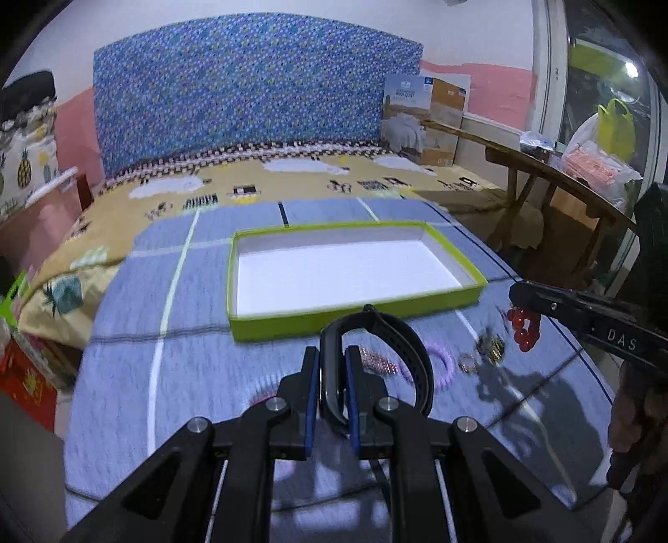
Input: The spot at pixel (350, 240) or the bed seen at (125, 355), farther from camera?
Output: spot at pixel (350, 240)
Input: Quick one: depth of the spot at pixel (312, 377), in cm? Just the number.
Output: 9.3
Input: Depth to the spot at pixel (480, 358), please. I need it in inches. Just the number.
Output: 8.6
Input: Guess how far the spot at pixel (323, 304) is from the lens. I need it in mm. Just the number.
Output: 261
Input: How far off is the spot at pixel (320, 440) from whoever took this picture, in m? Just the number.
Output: 0.156
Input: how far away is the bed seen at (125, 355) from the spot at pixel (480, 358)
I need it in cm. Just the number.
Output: 34.8
